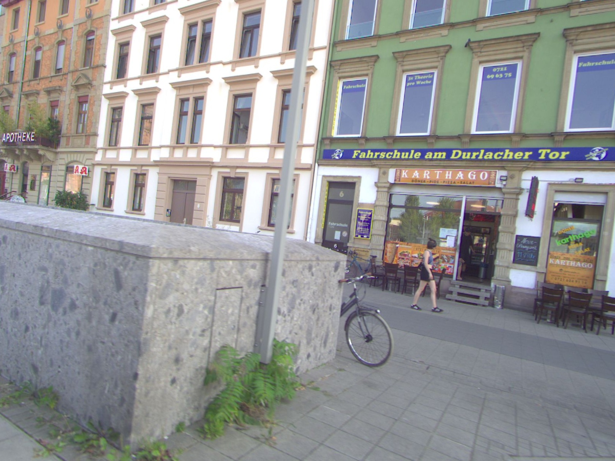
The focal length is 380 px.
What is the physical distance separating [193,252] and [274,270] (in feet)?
2.94

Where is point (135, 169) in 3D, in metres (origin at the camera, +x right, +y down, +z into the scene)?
(-8.94, -3.07, 19.37)

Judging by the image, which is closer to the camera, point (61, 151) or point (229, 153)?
point (229, 153)

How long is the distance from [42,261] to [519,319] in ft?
33.0

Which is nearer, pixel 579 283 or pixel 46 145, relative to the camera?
pixel 579 283

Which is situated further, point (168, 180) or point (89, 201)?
point (89, 201)

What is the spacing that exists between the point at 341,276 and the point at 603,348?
6161mm

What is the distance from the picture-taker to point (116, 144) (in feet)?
69.1

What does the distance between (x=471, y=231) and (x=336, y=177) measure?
5109 mm

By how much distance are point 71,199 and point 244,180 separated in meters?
11.4

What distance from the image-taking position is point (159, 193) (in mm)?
18094

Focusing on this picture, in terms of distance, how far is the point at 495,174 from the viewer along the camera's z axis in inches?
450

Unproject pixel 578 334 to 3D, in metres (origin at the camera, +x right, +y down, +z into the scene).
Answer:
(5.96, 2.22, 8.63)

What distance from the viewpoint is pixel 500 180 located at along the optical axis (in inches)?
452

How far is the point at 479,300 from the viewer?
11.1 metres

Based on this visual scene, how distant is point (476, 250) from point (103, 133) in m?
19.9

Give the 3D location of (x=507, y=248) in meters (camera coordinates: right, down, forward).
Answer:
(5.76, 0.52, 11.26)

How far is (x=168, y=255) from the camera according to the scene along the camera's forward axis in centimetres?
228

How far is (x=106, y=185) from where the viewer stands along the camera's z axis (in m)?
20.7

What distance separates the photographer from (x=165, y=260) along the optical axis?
224 centimetres

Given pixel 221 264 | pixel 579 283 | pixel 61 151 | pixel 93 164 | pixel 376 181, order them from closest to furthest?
pixel 221 264, pixel 579 283, pixel 376 181, pixel 93 164, pixel 61 151

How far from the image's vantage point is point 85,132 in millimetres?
21453

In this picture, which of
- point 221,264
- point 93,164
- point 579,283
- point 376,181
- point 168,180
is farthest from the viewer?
point 93,164
